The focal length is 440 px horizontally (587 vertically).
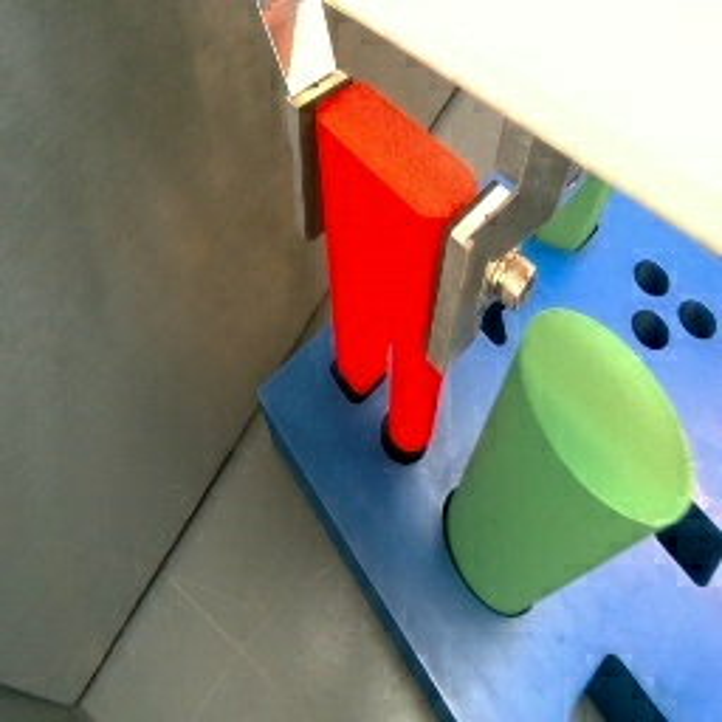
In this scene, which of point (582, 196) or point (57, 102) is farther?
point (582, 196)

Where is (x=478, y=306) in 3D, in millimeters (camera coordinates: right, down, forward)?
(35, -12, 122)

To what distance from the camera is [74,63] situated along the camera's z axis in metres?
0.198

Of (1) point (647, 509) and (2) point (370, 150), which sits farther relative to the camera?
(2) point (370, 150)

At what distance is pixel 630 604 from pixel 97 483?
0.234 metres

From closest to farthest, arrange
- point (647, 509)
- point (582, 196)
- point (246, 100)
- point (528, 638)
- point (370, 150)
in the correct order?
point (647, 509)
point (370, 150)
point (528, 638)
point (582, 196)
point (246, 100)

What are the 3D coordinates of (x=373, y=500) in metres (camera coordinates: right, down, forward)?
(0.009, 0.044, 0.191)

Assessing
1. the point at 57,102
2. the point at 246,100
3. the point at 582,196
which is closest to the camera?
the point at 57,102

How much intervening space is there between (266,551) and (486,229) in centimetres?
17.7

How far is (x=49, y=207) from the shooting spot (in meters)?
0.193

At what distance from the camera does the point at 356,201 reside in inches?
5.23

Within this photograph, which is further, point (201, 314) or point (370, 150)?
point (201, 314)

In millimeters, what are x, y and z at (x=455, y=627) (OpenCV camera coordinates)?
(40, 77, 172)

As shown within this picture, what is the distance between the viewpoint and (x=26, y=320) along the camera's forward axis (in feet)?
0.617

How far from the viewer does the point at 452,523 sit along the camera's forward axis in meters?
0.177

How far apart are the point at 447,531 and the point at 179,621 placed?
0.451 ft

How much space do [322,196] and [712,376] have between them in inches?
7.90

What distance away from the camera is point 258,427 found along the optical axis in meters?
0.259

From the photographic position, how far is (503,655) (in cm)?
16.8

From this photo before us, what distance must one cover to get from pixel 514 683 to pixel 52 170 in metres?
0.249

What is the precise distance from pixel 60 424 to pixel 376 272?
0.155 m

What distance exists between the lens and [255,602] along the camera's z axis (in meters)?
0.222

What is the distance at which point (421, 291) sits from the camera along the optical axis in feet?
0.416
